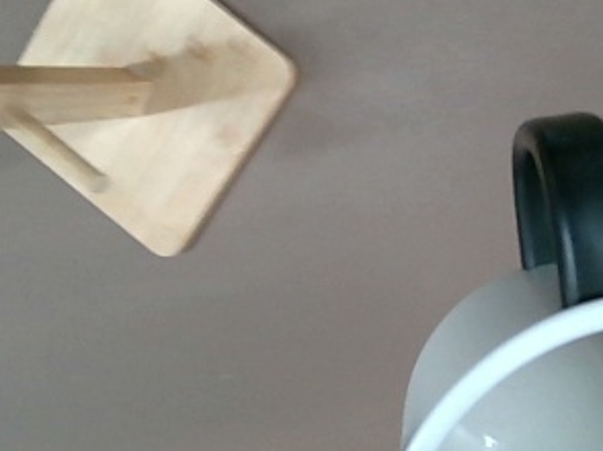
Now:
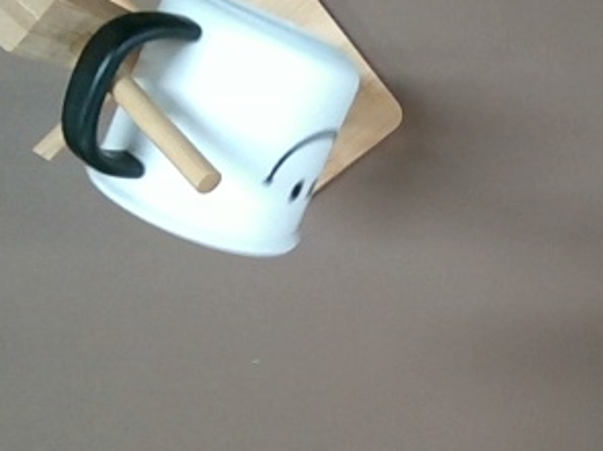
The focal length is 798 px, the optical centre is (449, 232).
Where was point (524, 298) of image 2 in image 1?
[490, 243]
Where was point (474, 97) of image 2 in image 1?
[369, 21]
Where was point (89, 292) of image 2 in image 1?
[51, 338]
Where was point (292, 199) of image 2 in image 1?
moved
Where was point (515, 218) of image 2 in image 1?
[455, 151]
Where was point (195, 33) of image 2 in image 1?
moved
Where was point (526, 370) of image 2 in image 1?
hidden
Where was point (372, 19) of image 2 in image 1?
out of view
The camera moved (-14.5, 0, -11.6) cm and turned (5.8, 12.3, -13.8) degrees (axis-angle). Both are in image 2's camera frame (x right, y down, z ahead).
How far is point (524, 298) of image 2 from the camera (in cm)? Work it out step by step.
In image 1: (490, 243)
Lens distortion: small
Without the rotation = (490, 243) rotated by (-5.8, -12.3, 13.8) degrees = (305, 313)
Parallax in x = 305 - 524 = -219 px
Pixels from centre = 305 - 449 = -144 px
Depth = (focal length * move right - pixels from centre * move ahead) / parallax = (798 * (-14.5) - (-144) * (-11.6)) / (-219) = (-11571 - 1670.4) / (-219) = -13241.4 / (-219) = 60.5 cm
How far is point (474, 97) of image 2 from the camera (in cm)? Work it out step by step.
In image 1: (369, 21)
Lens distortion: small
Without the rotation = (369, 21) rotated by (-5.8, -12.3, 13.8) degrees = (240, 65)
Parallax in x = 240 - 474 = -234 px
Pixels from centre = 240 - 449 = -209 px
Depth = (focal length * move right - pixels from centre * move ahead) / parallax = (798 * (-14.5) - (-209) * (-11.6)) / (-234) = (-11571 - 2424.4) / (-234) = -13995.4 / (-234) = 59.8 cm
